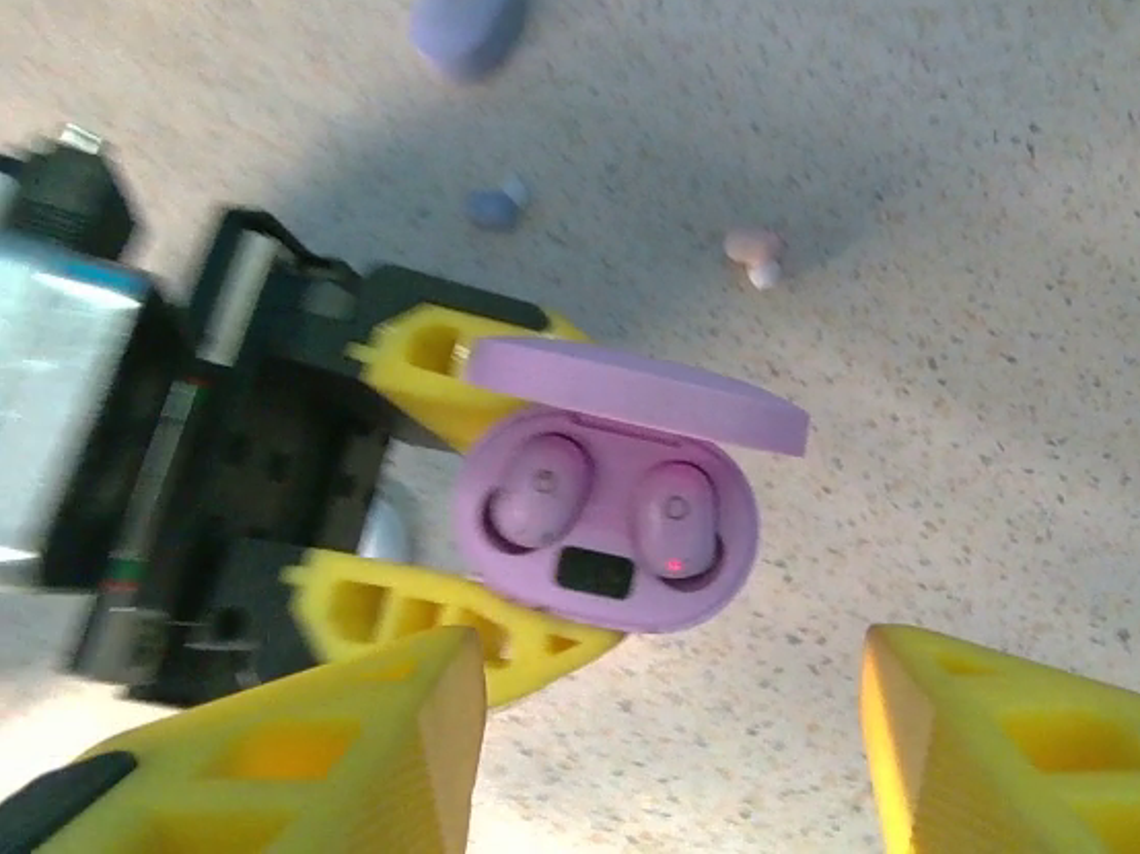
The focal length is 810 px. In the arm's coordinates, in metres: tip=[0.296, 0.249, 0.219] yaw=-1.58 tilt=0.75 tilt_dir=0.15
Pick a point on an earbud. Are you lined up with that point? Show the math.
Earbud: at (678, 494)
Spot straight below the gripper: (754, 622)
Gap right in the image ≈ -0.006 m
Gap up in the image ≈ 0.026 m
Image right, in the arm's axes = (cos(yaw), sin(yaw)) = (cos(-1.58), sin(-1.58)) = (-0.009, -1.000)
Image up, in the arm's axes = (-sin(yaw), cos(yaw)) = (1.000, -0.009)
Move = gap right * image right + gap up * image up = -0.006 * (-0.009, -1.000) + 0.026 * (1.000, -0.009) = (0.026, 0.006) m
New position = tip + move = (0.296, 0.249) + (0.026, 0.006) = (0.322, 0.255) m
Length of the move = sqrt(0.026^2 + 0.006^2) = 0.027 m
Lined up (within 0.02 m)? 0.027 >= 0.02, so no
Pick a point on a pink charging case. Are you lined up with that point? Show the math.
Pink charging case: at (640, 412)
Spot straight below the gripper: (754, 622)
Gap right in the image ≈ -0.007 m
Gap up in the image ≈ 0.034 m
Image right, in the arm's axes = (cos(yaw), sin(yaw)) = (cos(-1.58), sin(-1.58)) = (-0.009, -1.000)
Image up, in the arm's axes = (-sin(yaw), cos(yaw)) = (1.000, -0.009)
Move = gap right * image right + gap up * image up = -0.007 * (-0.009, -1.000) + 0.034 * (1.000, -0.009) = (0.034, 0.007) m
New position = tip + move = (0.296, 0.249) + (0.034, 0.007) = (0.330, 0.256) m
Length of the move = sqrt(0.034^2 + 0.007^2) = 0.035 m
Lined up (within 0.02 m)? 0.035 >= 0.02, so no
